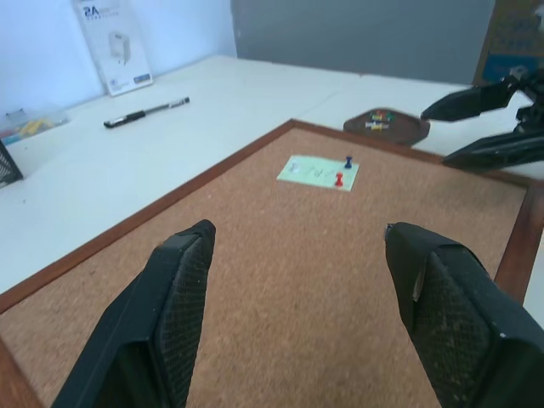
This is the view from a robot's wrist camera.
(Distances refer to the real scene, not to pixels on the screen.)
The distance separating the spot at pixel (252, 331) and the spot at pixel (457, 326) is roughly 0.16 m.
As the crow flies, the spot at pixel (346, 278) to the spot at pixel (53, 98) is 0.62 m.
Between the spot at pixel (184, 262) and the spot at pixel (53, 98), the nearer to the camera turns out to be the spot at pixel (184, 262).
